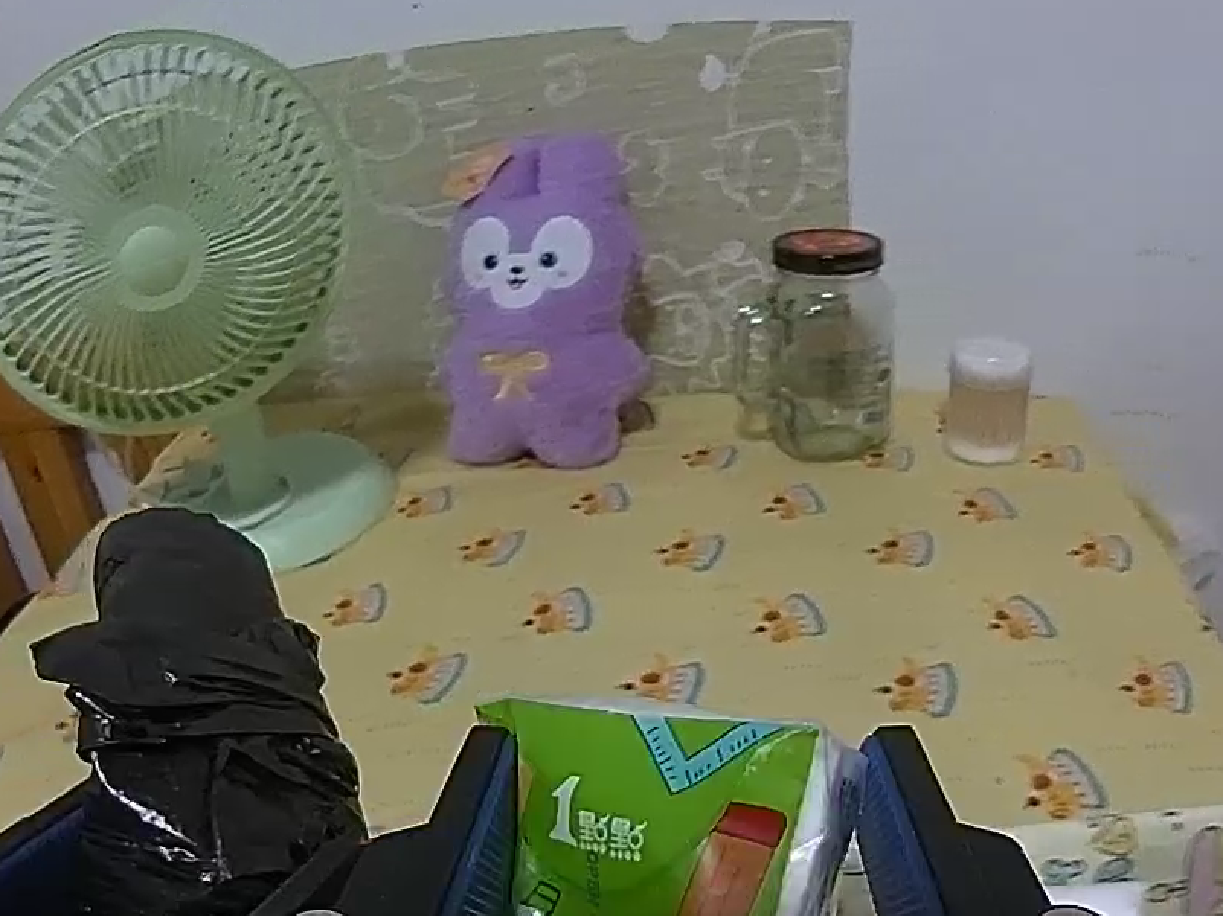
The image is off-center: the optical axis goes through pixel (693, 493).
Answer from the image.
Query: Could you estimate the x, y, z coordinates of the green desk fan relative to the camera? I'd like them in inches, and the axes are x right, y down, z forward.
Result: (-9.9, -4.5, 15.4)
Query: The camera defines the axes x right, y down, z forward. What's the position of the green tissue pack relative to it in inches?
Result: (-0.1, 1.4, 3.8)
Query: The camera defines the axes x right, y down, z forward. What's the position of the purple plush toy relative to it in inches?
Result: (-3.6, -5.1, 22.8)
